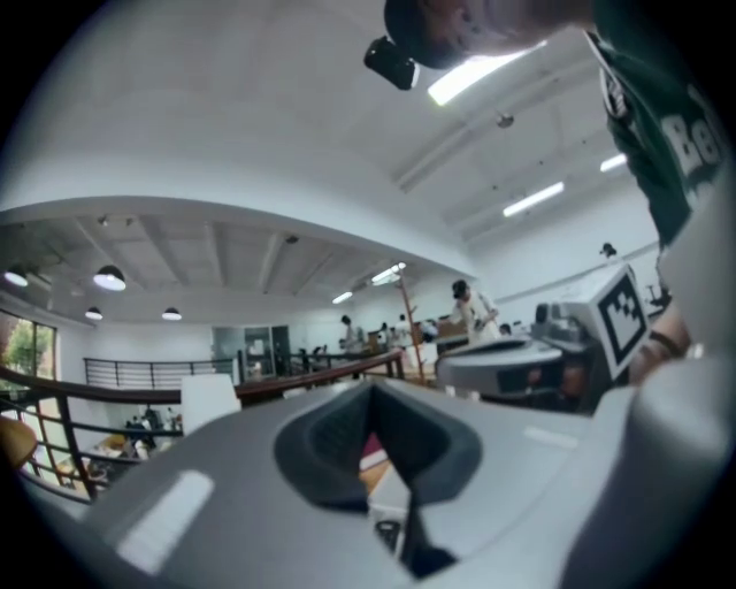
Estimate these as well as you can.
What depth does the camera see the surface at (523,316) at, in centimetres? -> 321.0
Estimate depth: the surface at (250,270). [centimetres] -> 371.2
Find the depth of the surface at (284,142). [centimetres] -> 152.7
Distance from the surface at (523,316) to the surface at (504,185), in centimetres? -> 290.9
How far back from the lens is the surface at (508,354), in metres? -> 0.112
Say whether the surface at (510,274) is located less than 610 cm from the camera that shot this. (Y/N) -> Y
